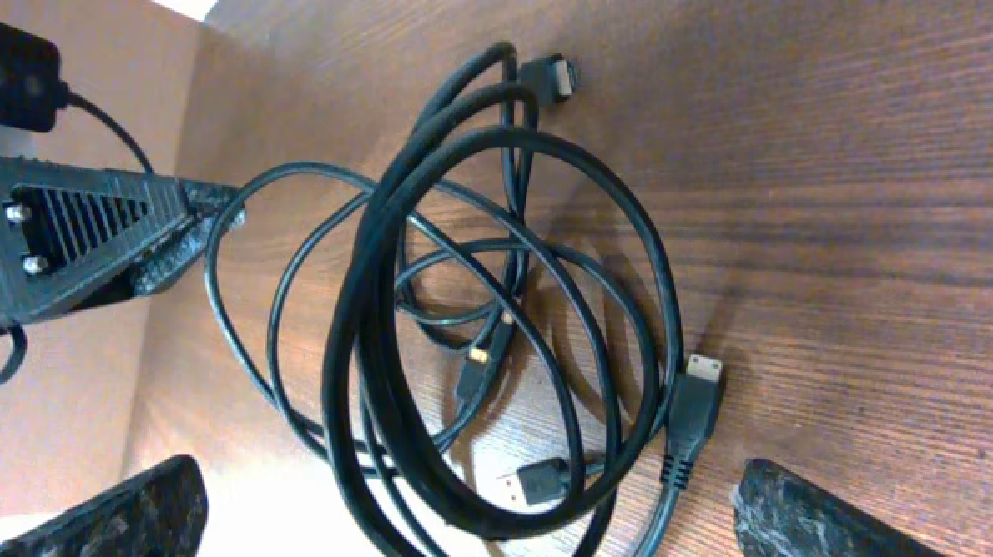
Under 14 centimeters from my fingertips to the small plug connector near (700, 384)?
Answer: yes
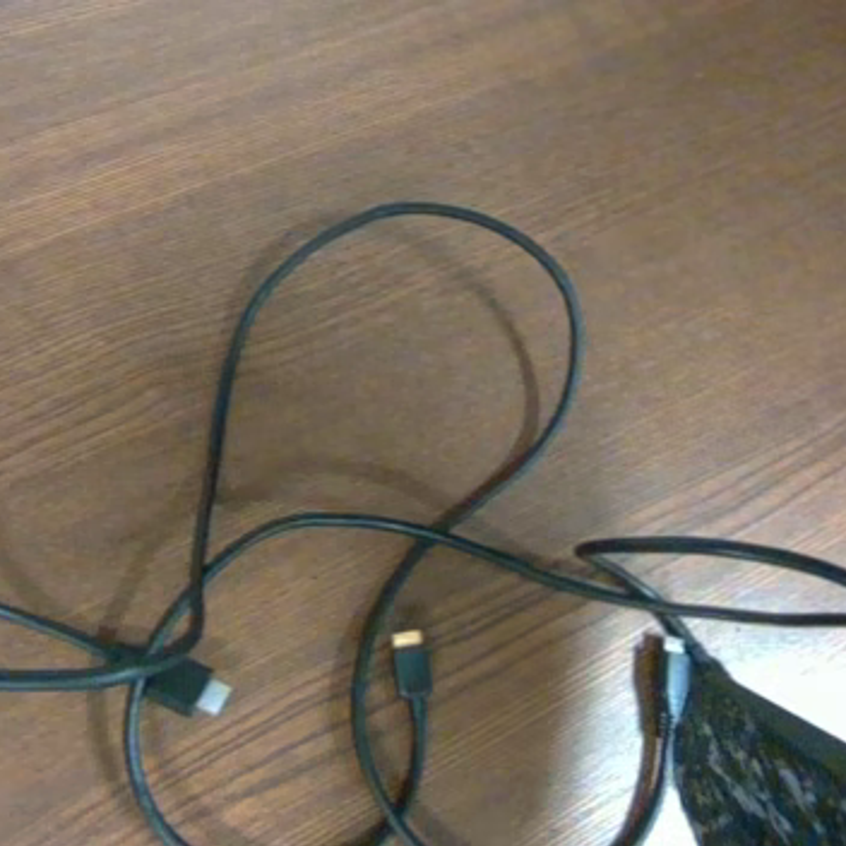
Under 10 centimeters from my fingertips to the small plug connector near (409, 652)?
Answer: no
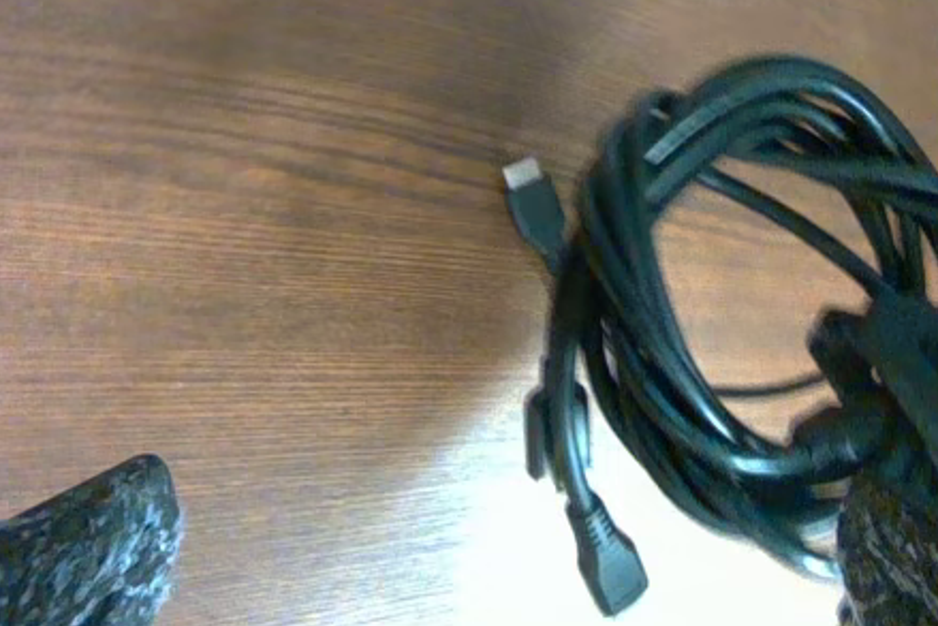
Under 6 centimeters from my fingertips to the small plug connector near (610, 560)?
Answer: no
